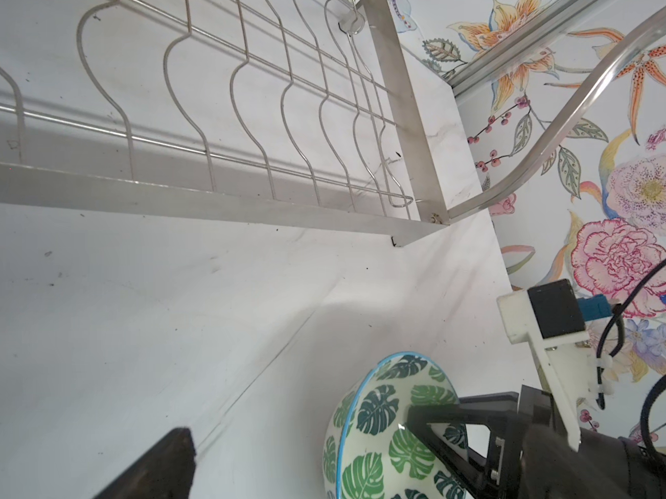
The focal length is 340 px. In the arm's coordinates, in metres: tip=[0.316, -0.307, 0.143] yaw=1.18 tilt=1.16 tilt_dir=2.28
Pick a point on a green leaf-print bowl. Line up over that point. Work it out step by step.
Green leaf-print bowl: at (394, 494)
Where the gripper would land: (177, 449)
Error right in the picture ≈ 0.149 m
Error up in the picture ≈ -0.026 m
Picture right, in the arm's axes = (cos(yaw), sin(yaw)) = (cos(1.18), sin(1.18)) = (0.381, 0.925)
Picture up, in the arm's axes = (-sin(yaw), cos(yaw)) = (-0.925, 0.381)
Move = error right × picture right + error up × picture up = 0.149 × (0.381, 0.925) + (-0.026) × (-0.925, 0.381) = (0.081, 0.128) m
Goal = tip + move = (0.316, -0.307) + (0.081, 0.128) = (0.397, -0.179) m
Length of the move = √(0.081² + 0.128²) = 0.151 m
Lined up before the move (within 0.02 m)? 0.151 ≥ 0.02, so no
